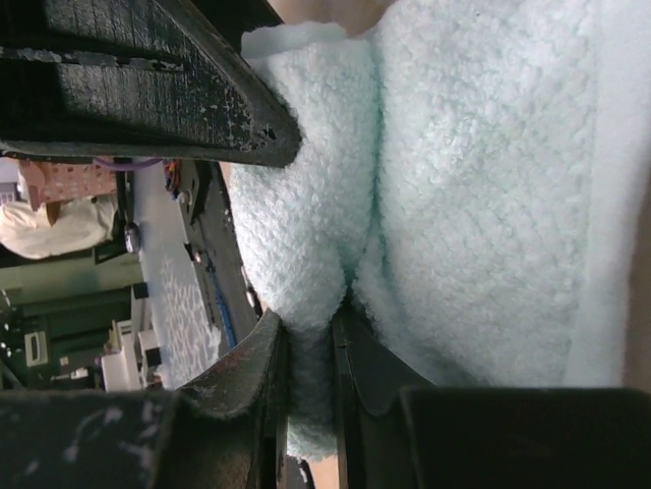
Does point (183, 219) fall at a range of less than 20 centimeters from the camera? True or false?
False
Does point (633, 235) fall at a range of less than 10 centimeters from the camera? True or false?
True
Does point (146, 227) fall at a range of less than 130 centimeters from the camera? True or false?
True
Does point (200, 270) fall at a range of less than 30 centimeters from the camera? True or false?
False
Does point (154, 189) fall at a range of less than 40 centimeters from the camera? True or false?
False
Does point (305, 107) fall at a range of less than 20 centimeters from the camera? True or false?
True
